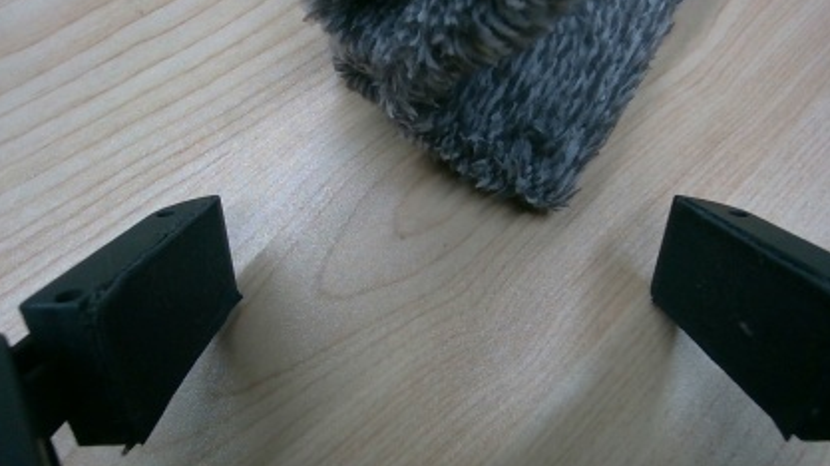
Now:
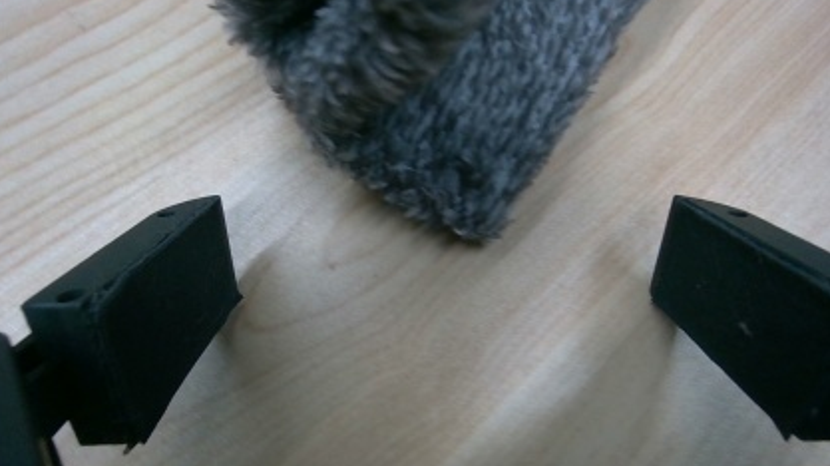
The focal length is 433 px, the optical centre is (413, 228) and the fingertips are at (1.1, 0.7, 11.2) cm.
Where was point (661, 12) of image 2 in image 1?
out of view
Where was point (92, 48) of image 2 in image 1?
[152, 32]
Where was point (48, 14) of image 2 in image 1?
out of view
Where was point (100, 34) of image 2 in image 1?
[158, 18]
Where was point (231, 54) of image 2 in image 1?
[289, 36]
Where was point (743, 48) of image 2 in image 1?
[786, 29]
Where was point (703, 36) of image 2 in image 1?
[746, 17]
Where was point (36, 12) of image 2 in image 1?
out of view
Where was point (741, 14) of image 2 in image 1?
out of view
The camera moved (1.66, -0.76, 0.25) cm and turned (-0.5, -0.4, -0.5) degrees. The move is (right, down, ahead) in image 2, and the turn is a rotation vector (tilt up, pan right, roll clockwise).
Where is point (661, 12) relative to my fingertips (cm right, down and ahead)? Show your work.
Match in image 1: out of view, so can't triangulate
Depth ≈ 12.6 cm
Right of the camera = (x − centre x) × depth ÷ focal length = (661 − 413) × 12.6 ÷ 433 = 7.2 cm
Down from the camera = (y − centre y) × depth ÷ focal length = (12 − 228) × 12.6 ÷ 433 = -6.3 cm
Offset = (right, down, depth) − fingertips = (7.2, -6.3, 12.6) − (1.1, 0.7, 11.2) = (6.1, -7.0, 1.4) cm
If I closed now, would that point be between the fingertips? no
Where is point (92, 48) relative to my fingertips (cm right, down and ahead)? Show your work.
Match in image 1: (152, 32)
Lens distortion: small
With the camera's turn undone = (152, 32) rotated by (0.5, 0.4, 0.5) degrees = (157, 26)
Disparity in x = 157 − 92 = 65 px
Pixels from centre = 157 − 413 = -256 px
Depth = (focal length × move right − pixels from centre × move ahead) ÷ disparity = (433 × 1.66 − (-256) × 0.25) ÷ 65 = (718.78 − (-64)) ÷ 65 = 782.78 ÷ 65 = 12.0 cm
Right of the camera = (x − centre x) × depth ÷ focal length = (92 − 413) × 12.0 ÷ 433 = -8.9 cm
Down from the camera = (y − centre y) × depth ÷ focal length = (48 − 228) × 12.0 ÷ 433 = -5.0 cm
Offset = (right, down, depth) − fingertips = (-8.9, -5.0, 12.0) − (1.1, 0.7, 11.2) = (-10.0, -5.7, 0.8) cm
If I closed now, would that point be between the fingertips? no
